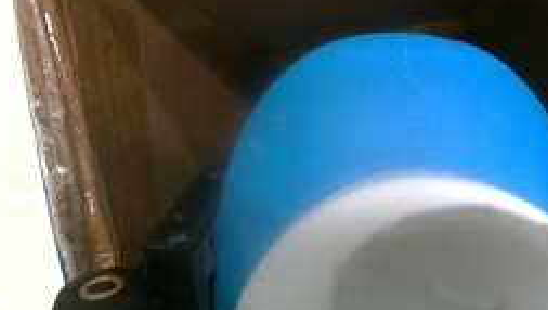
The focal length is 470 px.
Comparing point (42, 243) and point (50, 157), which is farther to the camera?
point (42, 243)

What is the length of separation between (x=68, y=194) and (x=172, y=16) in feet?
0.184

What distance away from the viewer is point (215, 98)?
0.139 metres

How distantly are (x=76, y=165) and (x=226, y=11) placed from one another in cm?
8.1

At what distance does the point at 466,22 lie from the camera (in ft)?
0.630

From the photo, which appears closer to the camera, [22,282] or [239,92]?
[239,92]

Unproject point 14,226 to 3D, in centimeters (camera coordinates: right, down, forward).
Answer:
(-14.9, 4.2, 29.0)

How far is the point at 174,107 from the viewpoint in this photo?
112mm

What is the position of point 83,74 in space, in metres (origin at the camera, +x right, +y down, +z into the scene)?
(-0.030, -0.013, 0.080)

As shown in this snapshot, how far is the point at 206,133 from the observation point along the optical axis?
0.130 meters

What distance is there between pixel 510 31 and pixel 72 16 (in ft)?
0.397

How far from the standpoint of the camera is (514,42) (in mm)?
134

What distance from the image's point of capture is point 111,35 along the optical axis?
0.090 m

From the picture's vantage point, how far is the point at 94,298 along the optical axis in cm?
7.0

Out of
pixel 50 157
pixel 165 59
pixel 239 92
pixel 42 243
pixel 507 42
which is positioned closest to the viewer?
pixel 50 157

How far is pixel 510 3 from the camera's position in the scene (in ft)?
0.445

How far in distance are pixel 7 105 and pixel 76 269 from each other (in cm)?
25.2

